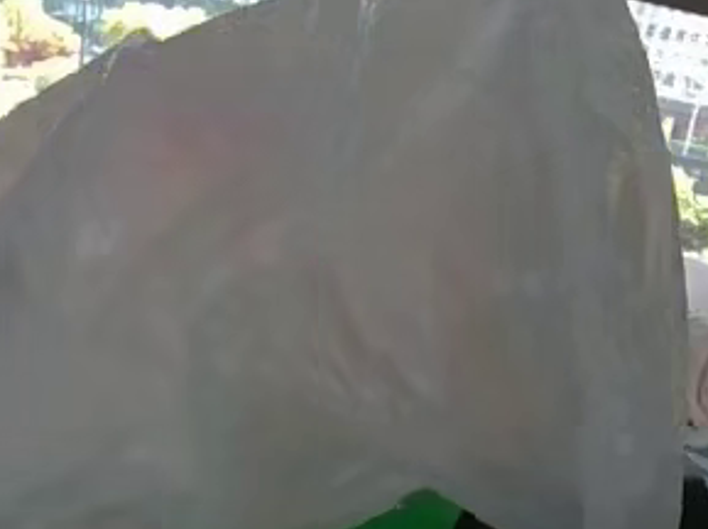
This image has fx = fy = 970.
Looking at pixel [633, 420] and pixel [336, 515], what sits nearer the lens is pixel [633, 420].
The estimated distance from pixel [613, 287] to pixel [444, 170] is 2.0 cm.
Pixel [444, 170] has a depth from the camera of 8.4 cm.
The depth of pixel [368, 339] is 8.4 cm.
The distance between the lens and pixel [613, 287] is 7.1 cm.
